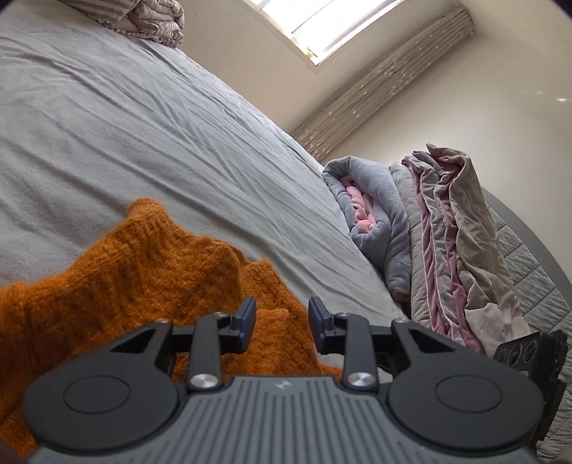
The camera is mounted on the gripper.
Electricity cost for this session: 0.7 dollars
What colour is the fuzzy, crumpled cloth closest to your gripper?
Orange-brown.
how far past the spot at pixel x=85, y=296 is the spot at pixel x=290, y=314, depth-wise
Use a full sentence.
The spot at pixel x=290, y=314 is farther from the camera than the spot at pixel x=85, y=296 by 11.3 centimetres.
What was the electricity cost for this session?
0.7 dollars.
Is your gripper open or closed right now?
Open, with a gap between the fingers.
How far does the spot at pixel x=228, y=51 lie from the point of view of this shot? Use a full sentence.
The spot at pixel x=228, y=51 has a depth from the camera of 153.5 centimetres.
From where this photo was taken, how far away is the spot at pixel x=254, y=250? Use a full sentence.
The camera sees the spot at pixel x=254, y=250 at a depth of 28.1 centimetres.
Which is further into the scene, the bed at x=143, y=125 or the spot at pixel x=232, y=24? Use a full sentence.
Looking at the bed at x=143, y=125 and the spot at pixel x=232, y=24, the one further back is the spot at pixel x=232, y=24.
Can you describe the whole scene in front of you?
I'm looking at a bed with a grey sheet, and the view is tilted. A fuzzy orange-brown cloth lies crumpled near my black gripper, and some folded grey and pink bedding is piled farther away. There is a pale wall behind, with a bright window or opening at the top.
